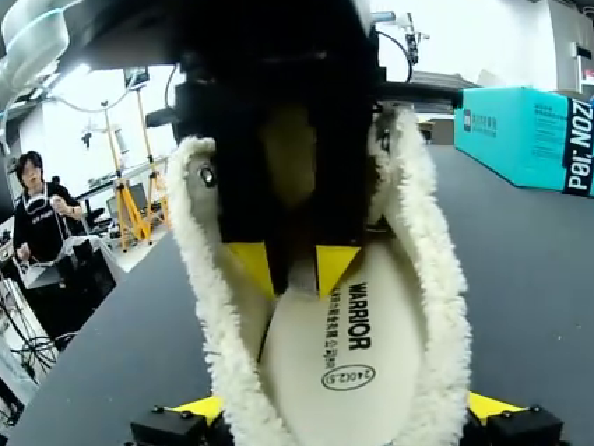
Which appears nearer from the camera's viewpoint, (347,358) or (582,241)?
(347,358)

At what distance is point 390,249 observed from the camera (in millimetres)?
130

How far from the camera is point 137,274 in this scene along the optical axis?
24.9 cm

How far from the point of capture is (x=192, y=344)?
14.8 centimetres

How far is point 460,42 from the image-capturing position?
93.70 inches

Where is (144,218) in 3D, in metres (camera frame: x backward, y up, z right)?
(-3.055, 0.124, -1.745)

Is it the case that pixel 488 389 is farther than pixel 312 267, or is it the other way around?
pixel 312 267

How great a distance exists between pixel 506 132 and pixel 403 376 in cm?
41.7

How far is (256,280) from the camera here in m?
0.14

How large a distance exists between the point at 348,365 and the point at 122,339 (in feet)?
0.53

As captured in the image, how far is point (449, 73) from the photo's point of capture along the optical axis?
8.445ft

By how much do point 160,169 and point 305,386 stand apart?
3.37 meters

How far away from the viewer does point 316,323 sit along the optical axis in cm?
11.0

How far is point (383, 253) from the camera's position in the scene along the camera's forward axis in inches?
5.17

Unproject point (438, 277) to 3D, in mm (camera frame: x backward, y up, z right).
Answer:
(-73, -14, 39)

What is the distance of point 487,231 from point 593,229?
0.484ft

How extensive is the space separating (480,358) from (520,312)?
4.7 cm

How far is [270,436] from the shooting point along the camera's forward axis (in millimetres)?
54

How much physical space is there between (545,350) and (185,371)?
18.4 cm

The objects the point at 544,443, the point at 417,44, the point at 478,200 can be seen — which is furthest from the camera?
the point at 417,44

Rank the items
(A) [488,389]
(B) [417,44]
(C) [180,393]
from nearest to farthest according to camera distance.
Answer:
(A) [488,389] → (C) [180,393] → (B) [417,44]

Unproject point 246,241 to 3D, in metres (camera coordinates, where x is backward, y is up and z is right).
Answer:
(-0.132, -0.008, -0.023)

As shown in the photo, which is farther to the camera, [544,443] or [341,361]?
[341,361]
